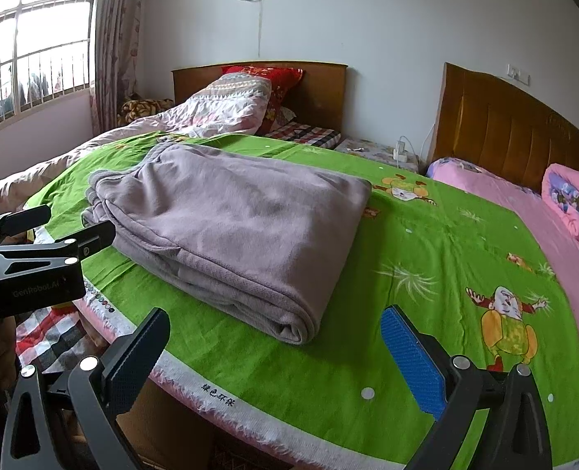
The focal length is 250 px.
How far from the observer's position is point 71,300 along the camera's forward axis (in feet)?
0.300

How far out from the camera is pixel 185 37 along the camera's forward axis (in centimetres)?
156.9

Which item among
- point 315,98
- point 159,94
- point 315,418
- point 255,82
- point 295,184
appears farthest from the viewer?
point 159,94

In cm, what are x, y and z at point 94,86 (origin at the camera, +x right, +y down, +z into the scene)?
(-157.6, -124.4, 137.1)

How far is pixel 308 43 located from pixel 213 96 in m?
0.728

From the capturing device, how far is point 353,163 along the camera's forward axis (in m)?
0.543

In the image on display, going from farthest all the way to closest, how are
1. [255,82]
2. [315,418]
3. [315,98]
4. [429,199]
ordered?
[315,98], [255,82], [429,199], [315,418]

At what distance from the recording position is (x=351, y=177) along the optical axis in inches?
14.59

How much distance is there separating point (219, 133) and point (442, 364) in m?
1.233

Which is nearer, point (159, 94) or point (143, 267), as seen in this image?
point (143, 267)

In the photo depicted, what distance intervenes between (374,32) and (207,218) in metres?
1.651

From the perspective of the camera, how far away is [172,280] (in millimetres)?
211

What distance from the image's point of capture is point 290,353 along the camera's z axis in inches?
6.91

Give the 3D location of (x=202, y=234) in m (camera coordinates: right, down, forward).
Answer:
(-0.073, 0.000, 0.206)

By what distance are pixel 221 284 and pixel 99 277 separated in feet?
0.494

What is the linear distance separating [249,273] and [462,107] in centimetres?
154.9

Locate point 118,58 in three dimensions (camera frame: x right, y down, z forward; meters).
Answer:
(-1.452, -1.556, 1.433)

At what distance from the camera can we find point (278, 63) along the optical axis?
1463 mm

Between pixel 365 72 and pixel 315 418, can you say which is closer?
pixel 315 418

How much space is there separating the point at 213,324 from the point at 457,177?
1.104 metres

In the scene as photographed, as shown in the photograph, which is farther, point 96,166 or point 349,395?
point 96,166

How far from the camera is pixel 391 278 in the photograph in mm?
249

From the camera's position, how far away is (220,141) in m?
0.599
